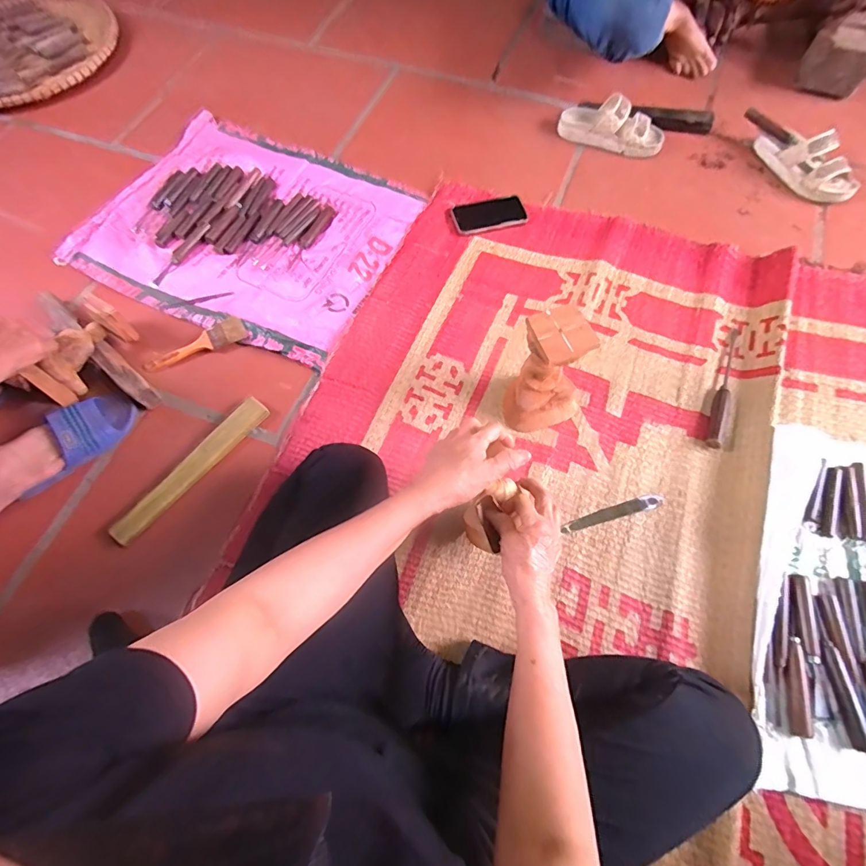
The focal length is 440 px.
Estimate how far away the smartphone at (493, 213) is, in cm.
89.6
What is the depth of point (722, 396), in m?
0.727
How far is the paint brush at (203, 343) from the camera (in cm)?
79.0
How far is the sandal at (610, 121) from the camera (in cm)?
96.8
